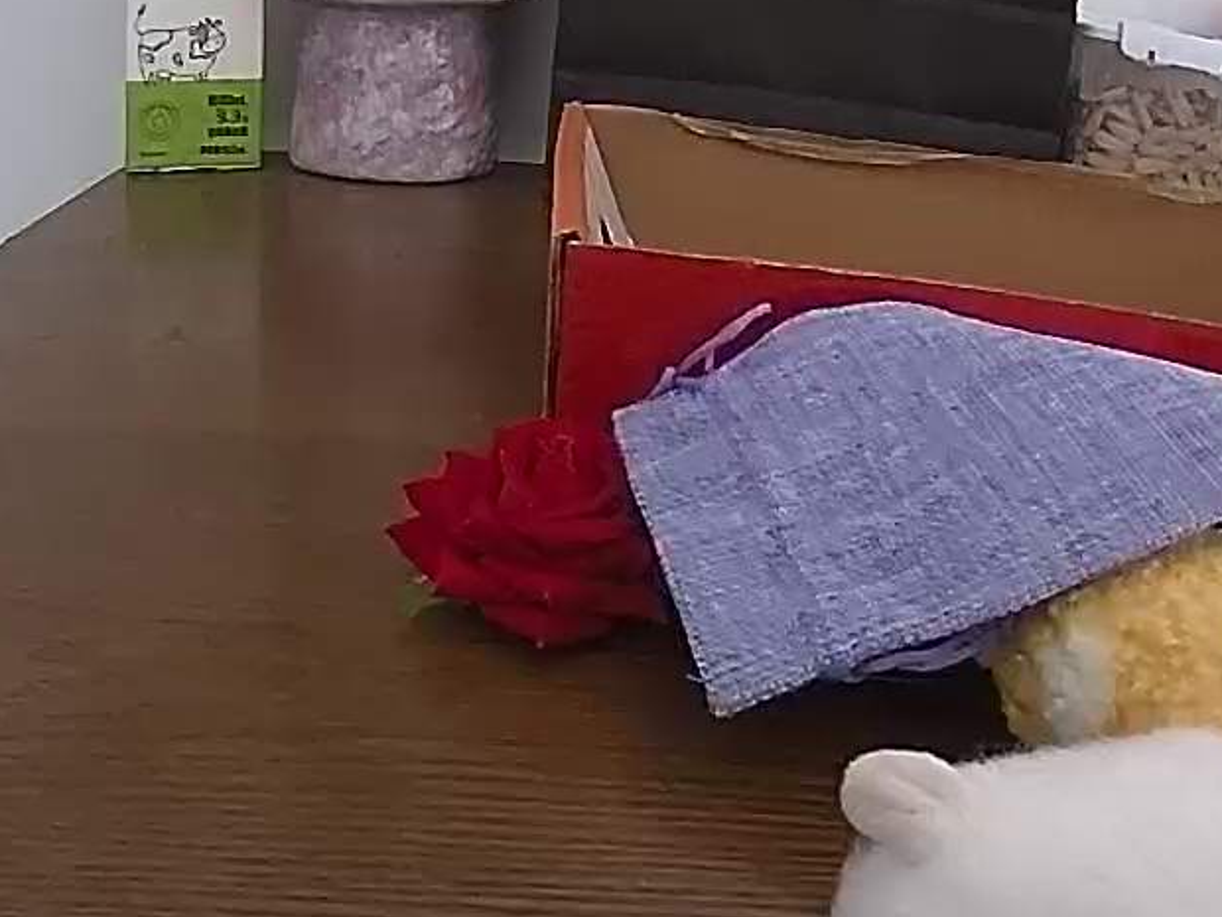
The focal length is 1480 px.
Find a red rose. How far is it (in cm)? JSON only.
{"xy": [531, 535], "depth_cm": 29.6}
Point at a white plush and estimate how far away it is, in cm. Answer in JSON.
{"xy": [1177, 864], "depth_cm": 17.9}
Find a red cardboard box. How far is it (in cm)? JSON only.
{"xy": [706, 213], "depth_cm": 53.6}
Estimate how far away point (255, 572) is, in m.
0.33
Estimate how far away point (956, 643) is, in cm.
25.7
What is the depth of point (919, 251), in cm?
53.7
